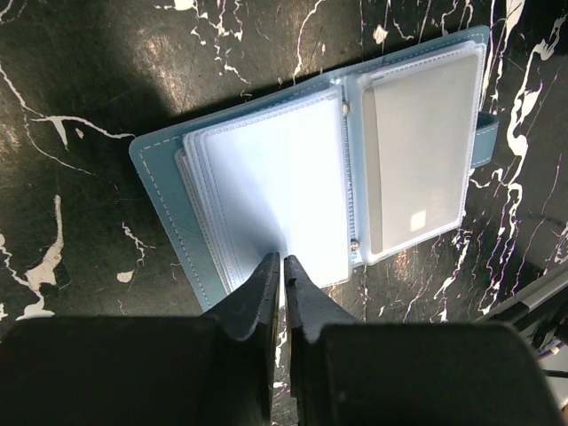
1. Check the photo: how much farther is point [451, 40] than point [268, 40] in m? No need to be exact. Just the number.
0.03
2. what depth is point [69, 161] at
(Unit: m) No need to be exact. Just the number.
0.11
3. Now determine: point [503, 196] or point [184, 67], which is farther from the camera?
point [503, 196]
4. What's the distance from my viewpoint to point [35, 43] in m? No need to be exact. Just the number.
0.09
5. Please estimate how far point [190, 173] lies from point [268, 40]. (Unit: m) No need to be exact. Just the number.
0.05
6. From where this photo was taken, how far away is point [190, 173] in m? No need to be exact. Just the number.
0.12
